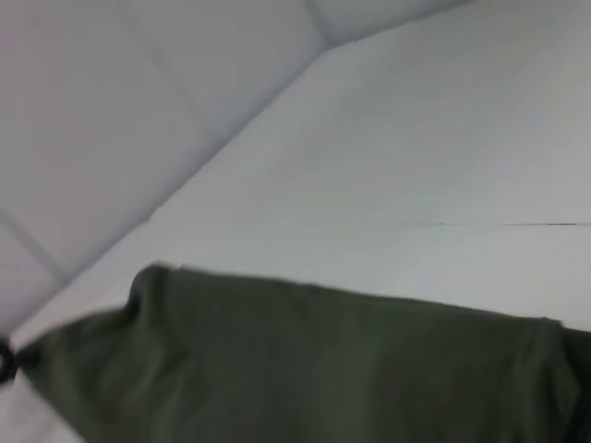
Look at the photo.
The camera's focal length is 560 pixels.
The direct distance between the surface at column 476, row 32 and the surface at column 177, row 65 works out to 0.507 metres.
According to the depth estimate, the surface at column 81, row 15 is 0.881 metres from the camera.
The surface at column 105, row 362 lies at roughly 0.585 metres from the camera.
